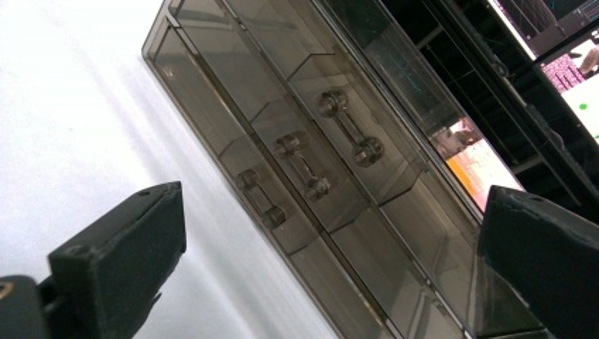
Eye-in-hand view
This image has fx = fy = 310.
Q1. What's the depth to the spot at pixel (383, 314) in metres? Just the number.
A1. 0.156

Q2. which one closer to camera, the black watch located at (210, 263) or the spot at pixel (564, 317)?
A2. Not in the image

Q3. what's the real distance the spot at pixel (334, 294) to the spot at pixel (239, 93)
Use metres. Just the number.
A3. 0.118

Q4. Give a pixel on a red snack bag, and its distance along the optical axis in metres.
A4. Not visible

